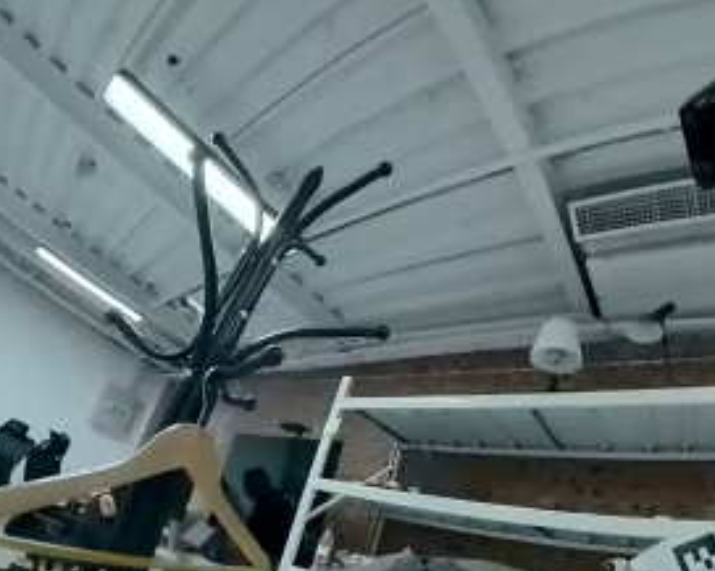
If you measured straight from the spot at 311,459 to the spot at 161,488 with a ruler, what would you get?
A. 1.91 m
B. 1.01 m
A.
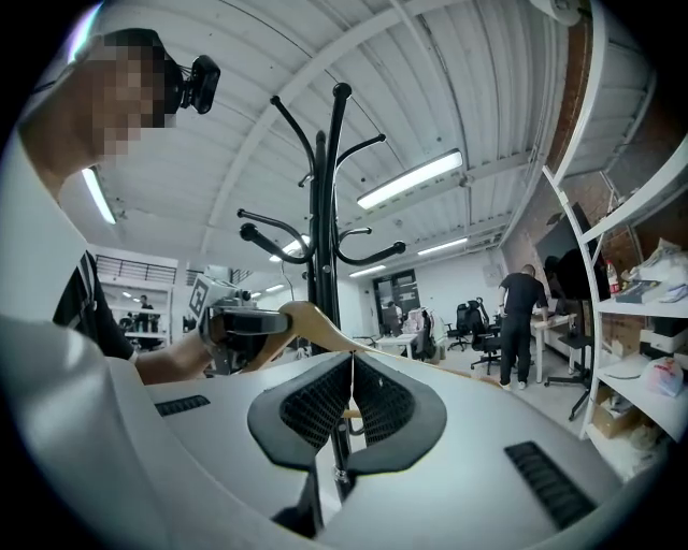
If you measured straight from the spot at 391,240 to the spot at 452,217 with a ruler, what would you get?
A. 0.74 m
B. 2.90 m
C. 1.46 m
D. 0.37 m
C.
